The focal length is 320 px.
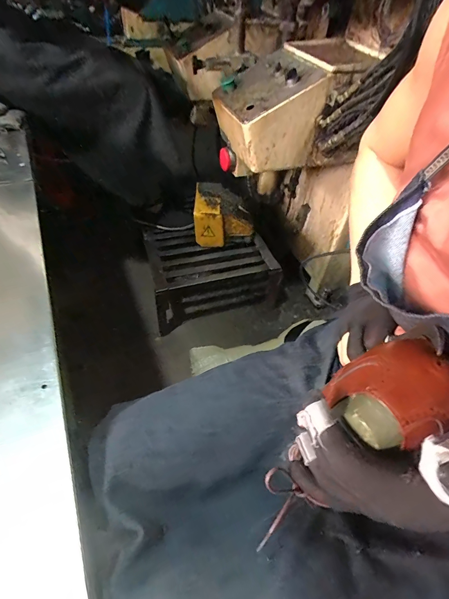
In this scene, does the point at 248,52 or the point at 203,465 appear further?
the point at 248,52

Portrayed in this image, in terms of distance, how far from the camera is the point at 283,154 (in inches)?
32.26

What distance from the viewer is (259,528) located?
312 mm

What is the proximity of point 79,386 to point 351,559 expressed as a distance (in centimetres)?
109.9

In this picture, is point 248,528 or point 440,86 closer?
point 440,86

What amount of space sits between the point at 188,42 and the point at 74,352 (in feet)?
3.937

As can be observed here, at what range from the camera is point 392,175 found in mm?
402

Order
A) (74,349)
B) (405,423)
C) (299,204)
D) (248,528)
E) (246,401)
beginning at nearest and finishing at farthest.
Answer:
(405,423)
(248,528)
(246,401)
(74,349)
(299,204)

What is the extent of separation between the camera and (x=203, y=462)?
0.341m

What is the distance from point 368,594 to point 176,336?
1.052 metres

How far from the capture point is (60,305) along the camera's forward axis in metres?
1.108

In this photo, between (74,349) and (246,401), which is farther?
(74,349)

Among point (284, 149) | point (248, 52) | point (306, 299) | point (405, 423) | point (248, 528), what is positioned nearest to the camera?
point (405, 423)

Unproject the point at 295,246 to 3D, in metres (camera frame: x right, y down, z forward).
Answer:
(0.307, -0.227, 1.377)

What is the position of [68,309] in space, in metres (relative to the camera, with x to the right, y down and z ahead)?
(-0.553, 0.036, 1.132)

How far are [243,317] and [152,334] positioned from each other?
15.12 inches

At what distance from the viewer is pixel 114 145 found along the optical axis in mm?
1139

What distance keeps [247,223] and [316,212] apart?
0.873ft

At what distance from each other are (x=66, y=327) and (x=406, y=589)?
1140 millimetres

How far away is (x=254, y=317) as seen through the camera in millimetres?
1376

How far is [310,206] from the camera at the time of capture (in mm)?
1235

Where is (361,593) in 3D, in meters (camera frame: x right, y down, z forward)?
(0.116, 0.249, 0.270)

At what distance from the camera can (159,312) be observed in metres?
1.208
